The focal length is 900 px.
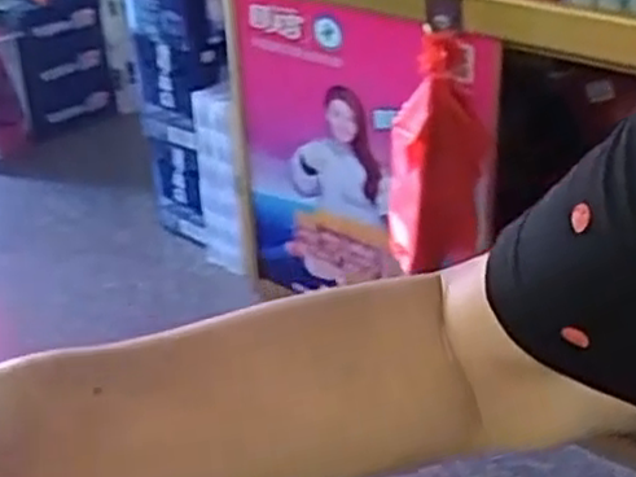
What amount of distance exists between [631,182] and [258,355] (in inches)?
6.14

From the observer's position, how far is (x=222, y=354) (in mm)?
353

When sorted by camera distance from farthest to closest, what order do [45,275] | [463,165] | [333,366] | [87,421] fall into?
1. [45,275]
2. [463,165]
3. [333,366]
4. [87,421]

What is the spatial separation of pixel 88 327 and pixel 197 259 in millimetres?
330

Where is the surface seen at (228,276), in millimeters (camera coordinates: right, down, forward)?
(-208, 88, 2134)

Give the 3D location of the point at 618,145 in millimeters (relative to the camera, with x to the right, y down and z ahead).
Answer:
(100, -31, 297)

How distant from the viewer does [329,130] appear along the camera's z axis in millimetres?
1707

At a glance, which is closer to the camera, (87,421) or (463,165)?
(87,421)

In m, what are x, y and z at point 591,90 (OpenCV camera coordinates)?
(0.627, -0.340, 2.035)

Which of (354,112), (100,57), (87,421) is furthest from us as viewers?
(100,57)

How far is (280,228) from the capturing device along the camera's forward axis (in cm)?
186.2

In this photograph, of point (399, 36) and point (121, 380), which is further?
point (399, 36)

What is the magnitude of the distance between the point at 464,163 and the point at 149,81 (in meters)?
0.944

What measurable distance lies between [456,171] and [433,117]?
93 mm

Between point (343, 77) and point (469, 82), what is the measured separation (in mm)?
286

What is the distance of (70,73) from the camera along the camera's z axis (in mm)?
2839

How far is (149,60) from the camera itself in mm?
2058

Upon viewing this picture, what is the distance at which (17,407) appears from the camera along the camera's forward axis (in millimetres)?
309

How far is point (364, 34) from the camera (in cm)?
154.1

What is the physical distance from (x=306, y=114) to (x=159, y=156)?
564mm

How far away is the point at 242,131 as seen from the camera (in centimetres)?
180.3

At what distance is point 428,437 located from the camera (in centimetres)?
39.5

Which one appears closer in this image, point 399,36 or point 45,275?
point 399,36
